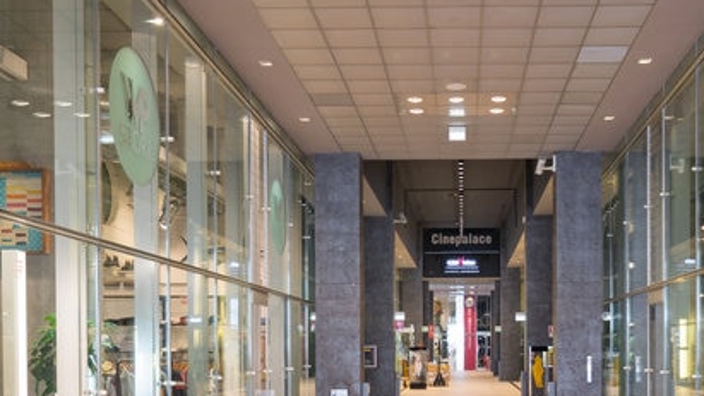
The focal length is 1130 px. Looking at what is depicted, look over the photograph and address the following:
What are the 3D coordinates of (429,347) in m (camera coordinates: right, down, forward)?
(2.73, 5.22, 39.31)

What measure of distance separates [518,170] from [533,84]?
1177cm

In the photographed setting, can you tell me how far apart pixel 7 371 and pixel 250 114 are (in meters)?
7.03

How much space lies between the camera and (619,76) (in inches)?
473

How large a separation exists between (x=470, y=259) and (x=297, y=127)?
21301 millimetres

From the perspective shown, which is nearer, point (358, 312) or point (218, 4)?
point (218, 4)

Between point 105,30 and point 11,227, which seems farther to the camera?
point 105,30

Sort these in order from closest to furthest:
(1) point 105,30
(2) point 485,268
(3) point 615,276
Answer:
(1) point 105,30 < (3) point 615,276 < (2) point 485,268

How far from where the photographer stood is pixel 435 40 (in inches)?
414

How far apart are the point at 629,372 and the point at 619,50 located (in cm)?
584

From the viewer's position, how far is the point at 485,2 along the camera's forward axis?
9308 mm

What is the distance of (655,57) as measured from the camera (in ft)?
36.7

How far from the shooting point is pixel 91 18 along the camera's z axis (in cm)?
763

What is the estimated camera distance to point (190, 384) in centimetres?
998

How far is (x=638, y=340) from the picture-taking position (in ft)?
47.6

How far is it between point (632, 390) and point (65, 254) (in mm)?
9795

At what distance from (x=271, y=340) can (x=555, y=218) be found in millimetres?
4861

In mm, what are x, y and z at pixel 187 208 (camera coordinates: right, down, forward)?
(-1426, 90, 10035)

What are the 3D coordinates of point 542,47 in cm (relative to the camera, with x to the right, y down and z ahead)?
(185, -146, 1080)

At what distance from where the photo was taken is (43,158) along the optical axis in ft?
22.3

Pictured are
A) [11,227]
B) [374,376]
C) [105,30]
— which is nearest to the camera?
[11,227]

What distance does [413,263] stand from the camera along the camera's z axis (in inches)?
1357

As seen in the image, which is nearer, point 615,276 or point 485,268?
point 615,276
